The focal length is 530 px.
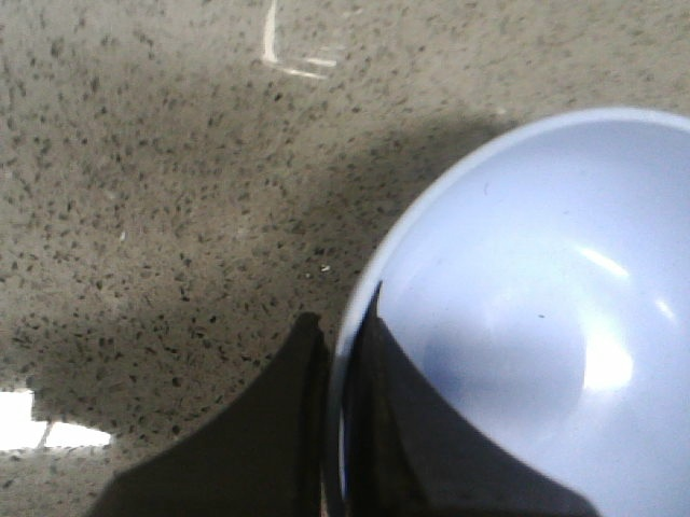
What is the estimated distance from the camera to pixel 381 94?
17.8cm

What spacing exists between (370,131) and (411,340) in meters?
0.069

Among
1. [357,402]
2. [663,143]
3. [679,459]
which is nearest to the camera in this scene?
[357,402]

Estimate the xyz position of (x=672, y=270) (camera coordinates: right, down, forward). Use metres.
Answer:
(0.099, 0.011, 0.161)

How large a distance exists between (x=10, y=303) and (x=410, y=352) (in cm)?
11.2

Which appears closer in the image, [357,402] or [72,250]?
[357,402]

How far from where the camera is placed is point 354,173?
0.567 ft

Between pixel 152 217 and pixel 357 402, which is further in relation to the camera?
pixel 152 217

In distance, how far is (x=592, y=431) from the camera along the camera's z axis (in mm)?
167

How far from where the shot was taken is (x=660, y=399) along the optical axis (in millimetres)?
164

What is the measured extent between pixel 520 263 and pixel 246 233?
8.5cm

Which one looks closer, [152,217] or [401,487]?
[401,487]

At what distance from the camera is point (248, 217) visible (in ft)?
0.534

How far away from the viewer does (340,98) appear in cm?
17.4

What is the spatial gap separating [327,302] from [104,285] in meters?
0.065

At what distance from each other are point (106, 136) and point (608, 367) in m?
0.169

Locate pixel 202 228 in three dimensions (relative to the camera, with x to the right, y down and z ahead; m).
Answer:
(-0.043, -0.002, 0.159)

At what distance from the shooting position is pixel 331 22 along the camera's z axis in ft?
0.574

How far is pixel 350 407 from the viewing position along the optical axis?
0.344 feet

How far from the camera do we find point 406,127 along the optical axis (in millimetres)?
179

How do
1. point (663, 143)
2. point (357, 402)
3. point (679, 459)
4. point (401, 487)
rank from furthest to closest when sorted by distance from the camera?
point (679, 459), point (663, 143), point (357, 402), point (401, 487)

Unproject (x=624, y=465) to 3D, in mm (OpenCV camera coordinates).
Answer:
(85, 71, 162)
